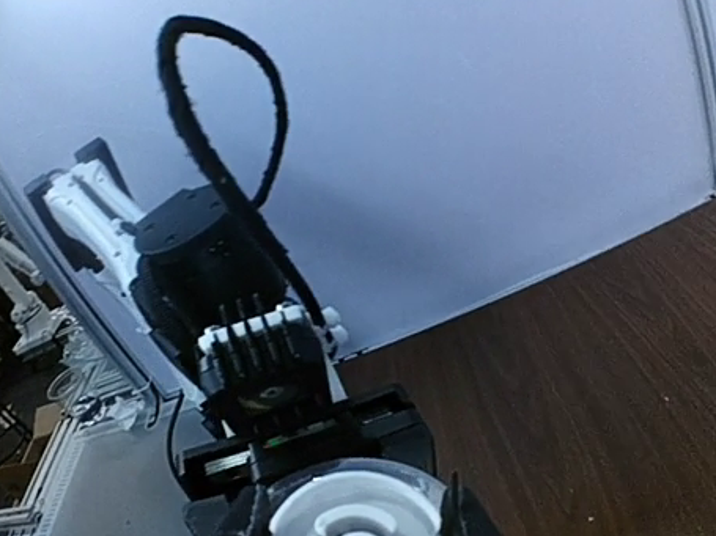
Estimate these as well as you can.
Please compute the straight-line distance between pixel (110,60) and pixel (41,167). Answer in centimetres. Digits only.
19.0
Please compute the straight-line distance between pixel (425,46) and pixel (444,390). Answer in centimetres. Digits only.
42.4
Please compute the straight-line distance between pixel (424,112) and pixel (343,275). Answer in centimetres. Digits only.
25.7
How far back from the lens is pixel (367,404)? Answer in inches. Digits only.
8.6
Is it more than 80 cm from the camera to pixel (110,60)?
No
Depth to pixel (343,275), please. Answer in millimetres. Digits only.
763
